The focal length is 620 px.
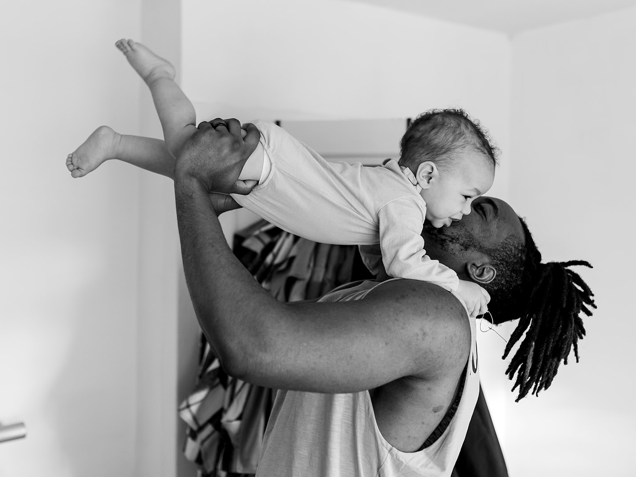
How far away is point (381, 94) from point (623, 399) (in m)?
1.36

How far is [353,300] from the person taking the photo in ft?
2.70

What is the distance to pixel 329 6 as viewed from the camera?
210 centimetres

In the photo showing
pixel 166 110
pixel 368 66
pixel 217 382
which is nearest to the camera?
pixel 166 110

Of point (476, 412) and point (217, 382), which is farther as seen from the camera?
point (217, 382)

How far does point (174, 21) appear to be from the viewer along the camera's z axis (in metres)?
1.83

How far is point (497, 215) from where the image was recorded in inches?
46.1

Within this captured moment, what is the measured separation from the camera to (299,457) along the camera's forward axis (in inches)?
37.1

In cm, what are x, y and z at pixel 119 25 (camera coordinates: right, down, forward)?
(-62, -67, 195)

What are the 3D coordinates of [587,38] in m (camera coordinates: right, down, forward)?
(0.97, -0.72, 2.23)

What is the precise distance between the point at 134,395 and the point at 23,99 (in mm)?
977

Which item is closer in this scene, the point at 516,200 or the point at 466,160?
the point at 466,160

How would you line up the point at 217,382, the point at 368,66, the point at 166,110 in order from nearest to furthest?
the point at 166,110 < the point at 217,382 < the point at 368,66

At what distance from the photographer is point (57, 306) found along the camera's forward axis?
6.10 feet

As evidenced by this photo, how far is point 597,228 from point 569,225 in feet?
0.34

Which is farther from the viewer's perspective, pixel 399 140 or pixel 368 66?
pixel 368 66

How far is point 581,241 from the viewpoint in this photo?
2246 mm

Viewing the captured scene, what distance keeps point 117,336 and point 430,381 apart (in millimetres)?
1378

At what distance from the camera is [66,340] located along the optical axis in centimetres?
189

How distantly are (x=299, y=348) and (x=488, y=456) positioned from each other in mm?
792

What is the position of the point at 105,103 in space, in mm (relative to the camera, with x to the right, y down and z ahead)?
(-659, -417, 1926)

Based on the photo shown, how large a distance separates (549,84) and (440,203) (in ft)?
5.05

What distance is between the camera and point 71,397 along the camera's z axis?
1.90 m
